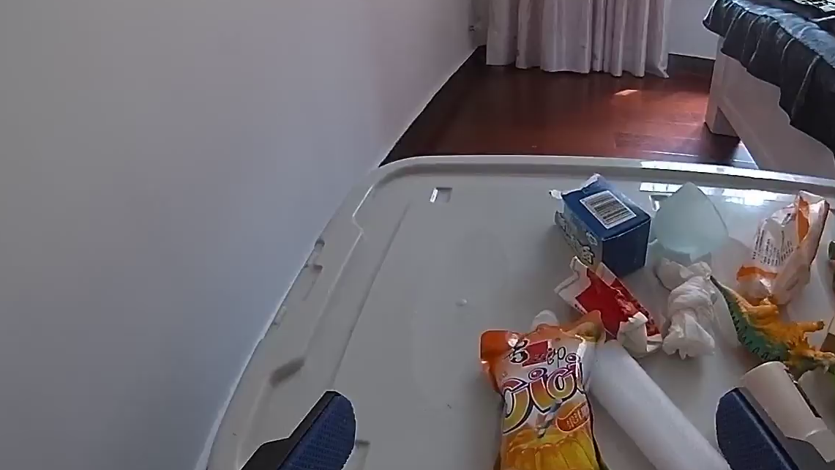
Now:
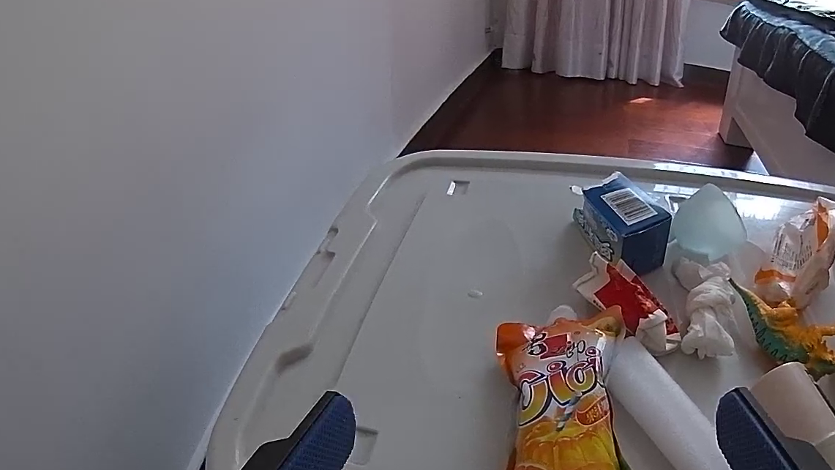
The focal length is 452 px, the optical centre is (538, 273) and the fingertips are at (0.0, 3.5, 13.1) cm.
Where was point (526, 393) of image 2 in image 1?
[509, 401]
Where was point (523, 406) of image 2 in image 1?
[506, 414]
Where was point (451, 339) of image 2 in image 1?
[438, 348]
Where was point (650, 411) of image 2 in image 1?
[631, 415]
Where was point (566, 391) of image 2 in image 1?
[547, 398]
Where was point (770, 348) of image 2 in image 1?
[751, 347]
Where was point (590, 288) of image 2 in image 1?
[571, 293]
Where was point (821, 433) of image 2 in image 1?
[804, 431]
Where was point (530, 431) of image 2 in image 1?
[513, 439]
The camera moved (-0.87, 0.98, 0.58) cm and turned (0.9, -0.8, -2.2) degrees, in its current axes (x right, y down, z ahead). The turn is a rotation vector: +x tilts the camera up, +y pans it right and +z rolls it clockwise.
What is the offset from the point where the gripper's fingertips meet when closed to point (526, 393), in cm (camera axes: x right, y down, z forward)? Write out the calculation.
Same point in image 1: (509, 401)
Lens distortion: small
With the camera's turn undone = (509, 401) rotated by (-0.9, 0.8, 2.2) degrees = (510, 407)
Disparity in x = 510 - 526 = -16 px
Pixels from centre = 510 - 538 = -28 px
Depth = (focal length · move right - pixels from centre · move ahead) / disparity = (452 · (-0.87) - (-28) · 0.58) / (-16) = (-393.24 - (-16.24)) / (-16) = -377 / (-16) = 23.6 cm
Right of the camera = (x - centre x) · depth / focal length = (526 - 538) · 23.6 / 452 = -0.6 cm
Down from the camera = (y - centre y) · depth / focal length = (393 - 273) · 23.6 / 452 = 6.3 cm
Offset = (right, down, depth) - fingertips = (-0.6, 6.3, 23.6) - (0.0, 3.5, 13.1) = (-0.6, 2.8, 10.5) cm
Is that point where the fingertips would close? no
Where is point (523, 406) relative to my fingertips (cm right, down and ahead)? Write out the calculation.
Same point in image 1: (506, 414)
Lens distortion: small
With the camera's turn undone = (506, 414) rotated by (-0.9, 0.8, 2.2) degrees = (507, 420)
Disparity in x = 507 - 523 = -16 px
Pixels from centre = 507 - 538 = -31 px
Depth = (focal length · move right - pixels from centre · move ahead) / disparity = (452 · (-0.87) - (-31) · 0.58) / (-16) = (-393.24 - (-17.98)) / (-16) = -375.26 / (-16) = 23.5 cm
Right of the camera ≈ -0.8 cm
Down from the camera ≈ 7.1 cm
Offset = (right, down, depth) - fingertips = (-0.8, 7.1, 23.5) - (0.0, 3.5, 13.1) = (-0.8, 3.6, 10.4) cm
Is that point where the fingertips would close? no
